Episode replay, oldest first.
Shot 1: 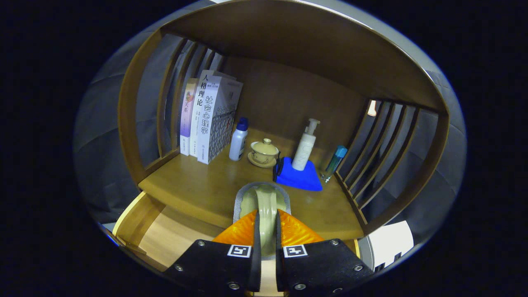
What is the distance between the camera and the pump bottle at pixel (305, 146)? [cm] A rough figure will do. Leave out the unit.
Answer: 38
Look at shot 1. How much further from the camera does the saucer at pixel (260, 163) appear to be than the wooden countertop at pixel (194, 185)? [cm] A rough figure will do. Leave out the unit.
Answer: 13
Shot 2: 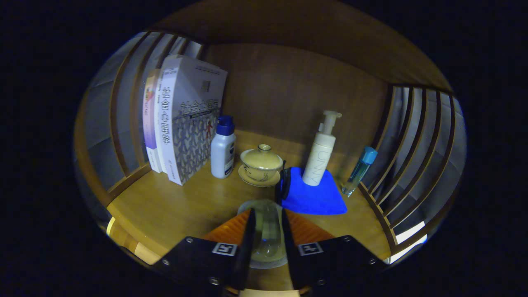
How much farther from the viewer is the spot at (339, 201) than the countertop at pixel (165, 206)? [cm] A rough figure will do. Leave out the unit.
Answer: 7
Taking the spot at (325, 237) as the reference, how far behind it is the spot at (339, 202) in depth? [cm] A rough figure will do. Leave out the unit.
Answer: 15
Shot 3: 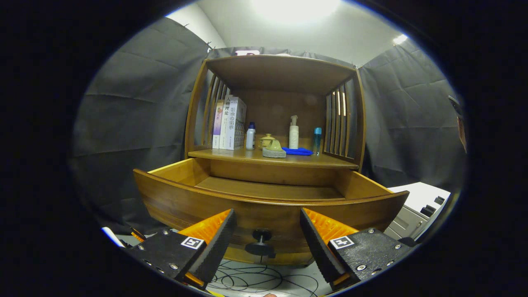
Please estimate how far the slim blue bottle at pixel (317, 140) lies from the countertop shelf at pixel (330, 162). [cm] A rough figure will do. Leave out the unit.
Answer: 24
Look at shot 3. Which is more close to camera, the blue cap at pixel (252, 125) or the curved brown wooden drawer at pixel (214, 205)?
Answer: curved brown wooden drawer
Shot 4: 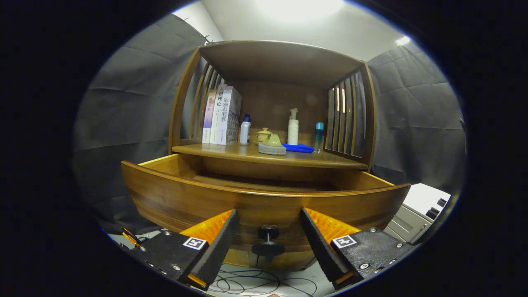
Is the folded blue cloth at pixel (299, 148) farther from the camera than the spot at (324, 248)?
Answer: yes
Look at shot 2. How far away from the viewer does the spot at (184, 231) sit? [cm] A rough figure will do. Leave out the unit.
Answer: 13
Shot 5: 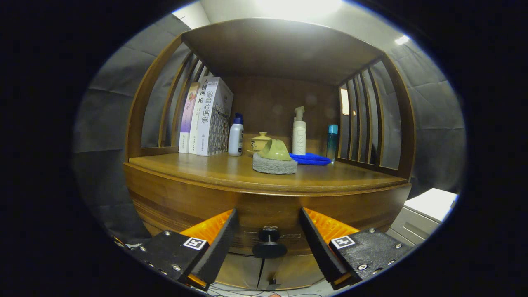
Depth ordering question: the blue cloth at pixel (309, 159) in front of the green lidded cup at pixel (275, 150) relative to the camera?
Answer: no
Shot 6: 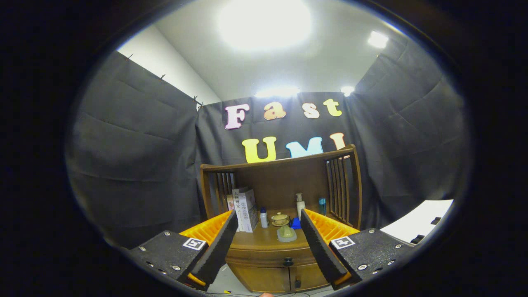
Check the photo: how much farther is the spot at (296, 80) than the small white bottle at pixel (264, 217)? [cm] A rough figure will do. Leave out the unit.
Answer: 203
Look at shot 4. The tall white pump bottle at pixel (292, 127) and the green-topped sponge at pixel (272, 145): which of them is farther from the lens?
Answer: tall white pump bottle
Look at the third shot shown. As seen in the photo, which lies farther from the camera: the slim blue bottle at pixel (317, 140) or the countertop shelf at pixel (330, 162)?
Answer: slim blue bottle
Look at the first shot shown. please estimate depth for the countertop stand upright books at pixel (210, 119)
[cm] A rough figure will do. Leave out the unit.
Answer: 27
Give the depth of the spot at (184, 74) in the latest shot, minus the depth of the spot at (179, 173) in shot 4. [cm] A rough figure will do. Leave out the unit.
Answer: 133
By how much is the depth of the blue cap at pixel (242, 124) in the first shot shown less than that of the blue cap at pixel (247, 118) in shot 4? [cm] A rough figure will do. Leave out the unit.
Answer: 17
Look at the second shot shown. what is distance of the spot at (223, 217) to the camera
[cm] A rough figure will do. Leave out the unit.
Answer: 18
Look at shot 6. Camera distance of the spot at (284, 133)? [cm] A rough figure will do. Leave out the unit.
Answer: 139
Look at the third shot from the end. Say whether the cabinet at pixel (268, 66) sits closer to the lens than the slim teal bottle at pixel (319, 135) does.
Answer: yes
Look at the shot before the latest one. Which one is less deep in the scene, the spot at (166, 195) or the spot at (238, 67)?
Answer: spot at (166, 195)
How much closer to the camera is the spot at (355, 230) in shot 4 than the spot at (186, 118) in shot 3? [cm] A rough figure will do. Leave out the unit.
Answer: 83
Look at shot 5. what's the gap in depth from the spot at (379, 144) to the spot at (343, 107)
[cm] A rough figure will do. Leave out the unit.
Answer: 20
